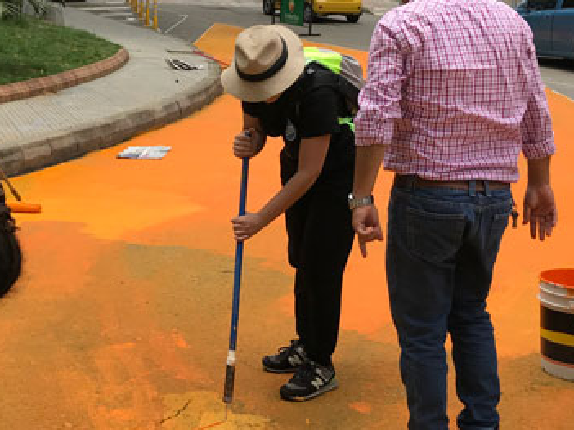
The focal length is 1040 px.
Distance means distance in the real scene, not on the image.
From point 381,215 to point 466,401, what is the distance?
339cm

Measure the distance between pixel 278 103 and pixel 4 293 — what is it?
4.88 ft

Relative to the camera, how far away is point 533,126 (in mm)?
3450

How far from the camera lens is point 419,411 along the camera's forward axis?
11.1ft

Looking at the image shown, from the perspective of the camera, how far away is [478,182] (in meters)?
3.26

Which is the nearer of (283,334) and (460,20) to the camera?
(460,20)

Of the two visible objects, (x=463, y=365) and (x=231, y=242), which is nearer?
(x=463, y=365)

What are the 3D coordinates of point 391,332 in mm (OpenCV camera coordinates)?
(463, 525, 4885)

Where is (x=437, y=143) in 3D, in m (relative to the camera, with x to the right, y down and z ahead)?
(0.45, -0.22, 3.23)

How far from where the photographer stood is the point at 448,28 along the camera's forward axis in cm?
318

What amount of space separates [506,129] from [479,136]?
0.30 ft

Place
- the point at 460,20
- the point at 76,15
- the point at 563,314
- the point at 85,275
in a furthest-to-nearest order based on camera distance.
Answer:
the point at 76,15 → the point at 85,275 → the point at 563,314 → the point at 460,20

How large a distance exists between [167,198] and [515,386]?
3.60m

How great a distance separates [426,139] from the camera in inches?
127

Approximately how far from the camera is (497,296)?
216 inches

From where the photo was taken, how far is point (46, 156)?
8.51 metres

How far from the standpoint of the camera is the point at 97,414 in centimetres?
383

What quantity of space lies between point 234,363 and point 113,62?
10.9 metres

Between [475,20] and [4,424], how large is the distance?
83.0 inches

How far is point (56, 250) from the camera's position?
5.92 meters

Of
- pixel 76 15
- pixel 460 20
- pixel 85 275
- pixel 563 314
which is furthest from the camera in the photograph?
pixel 76 15

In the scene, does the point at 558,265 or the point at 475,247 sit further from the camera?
the point at 558,265

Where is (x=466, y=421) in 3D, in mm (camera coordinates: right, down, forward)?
(566, 652, 3520)
